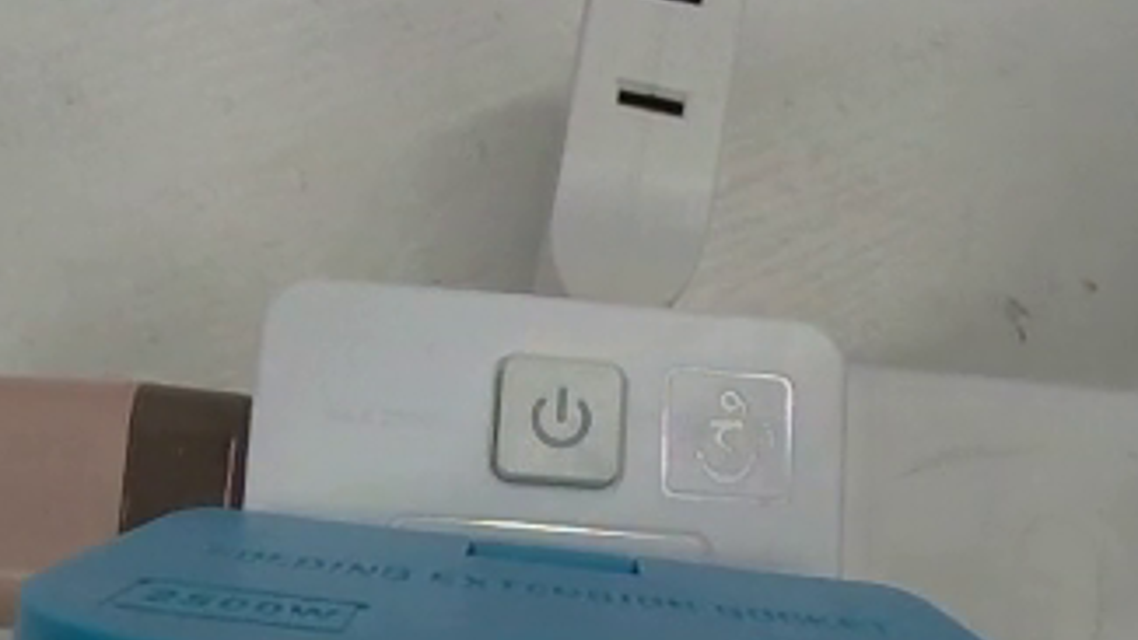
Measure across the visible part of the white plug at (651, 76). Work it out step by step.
True size ≈ 1.6 cm
Edge pixels: (579, 64), (730, 90)
Size in the image = √((730 - 579)² + (90 - 64)²) = 153 px
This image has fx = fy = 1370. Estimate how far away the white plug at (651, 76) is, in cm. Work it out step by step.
Distance = focal length × true size / size in the image = 1370 × 1.6 / 153 = 14.3 cm
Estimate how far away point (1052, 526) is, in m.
0.159
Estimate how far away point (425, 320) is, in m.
0.132
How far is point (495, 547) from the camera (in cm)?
12.4
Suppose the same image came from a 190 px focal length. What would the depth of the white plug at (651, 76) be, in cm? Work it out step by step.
Distance = focal length × true size / size in the image = 190 × 1.6 / 153 = 2.0 cm
